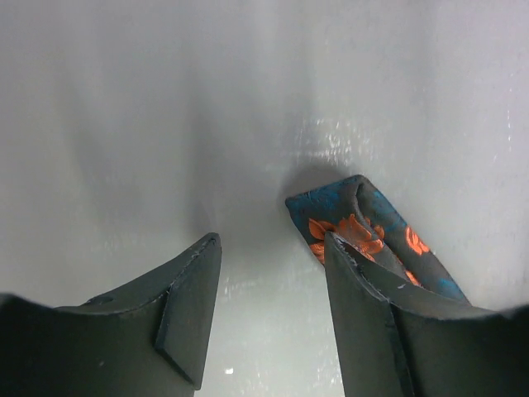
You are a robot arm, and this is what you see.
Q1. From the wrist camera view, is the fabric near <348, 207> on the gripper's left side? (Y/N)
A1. N

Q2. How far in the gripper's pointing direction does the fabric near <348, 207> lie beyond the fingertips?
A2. 1.4 centimetres

